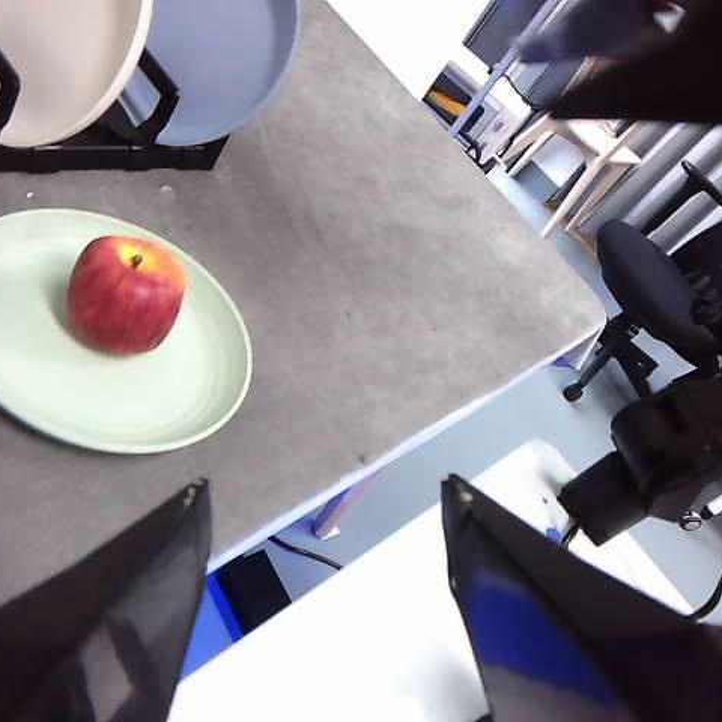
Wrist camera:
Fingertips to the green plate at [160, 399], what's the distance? Roughly 346mm.
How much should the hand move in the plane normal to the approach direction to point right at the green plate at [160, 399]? Shift 111mm left and 110mm down.
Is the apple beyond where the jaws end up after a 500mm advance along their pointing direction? No.
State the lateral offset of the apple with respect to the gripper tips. About 121mm left.
